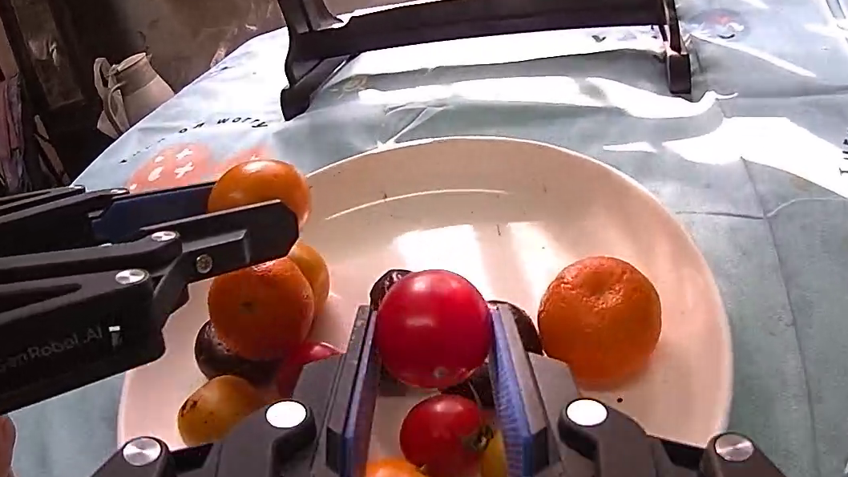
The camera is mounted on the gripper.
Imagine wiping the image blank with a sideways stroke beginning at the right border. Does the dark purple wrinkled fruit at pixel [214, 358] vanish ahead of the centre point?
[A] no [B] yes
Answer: [A] no
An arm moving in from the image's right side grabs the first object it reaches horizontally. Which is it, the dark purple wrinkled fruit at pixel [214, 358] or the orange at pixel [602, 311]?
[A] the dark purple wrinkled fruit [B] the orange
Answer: [B] the orange
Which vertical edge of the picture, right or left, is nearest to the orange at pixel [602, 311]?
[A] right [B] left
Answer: [A] right
